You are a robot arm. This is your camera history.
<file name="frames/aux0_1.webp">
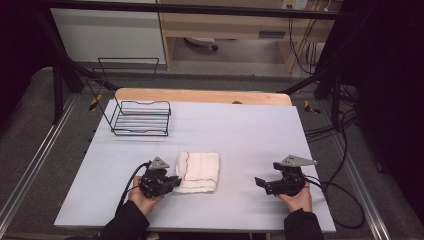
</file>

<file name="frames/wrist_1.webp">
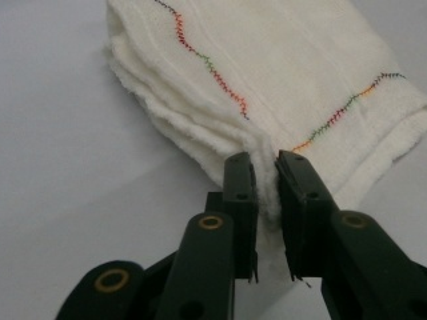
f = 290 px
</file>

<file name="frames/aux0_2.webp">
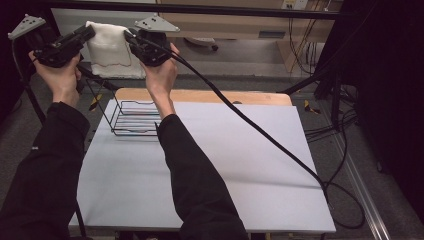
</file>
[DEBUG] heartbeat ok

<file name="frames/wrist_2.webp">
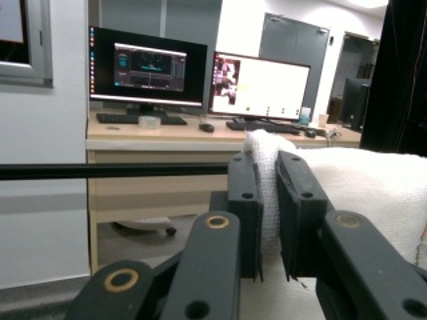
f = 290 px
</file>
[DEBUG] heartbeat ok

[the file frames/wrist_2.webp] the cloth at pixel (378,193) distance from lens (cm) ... 11.0
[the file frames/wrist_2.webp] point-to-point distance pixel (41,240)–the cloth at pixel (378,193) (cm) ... 137.1
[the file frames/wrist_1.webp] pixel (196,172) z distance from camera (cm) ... 12.7
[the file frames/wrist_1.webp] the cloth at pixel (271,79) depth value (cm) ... 12.3
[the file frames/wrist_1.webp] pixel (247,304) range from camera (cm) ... 10.6
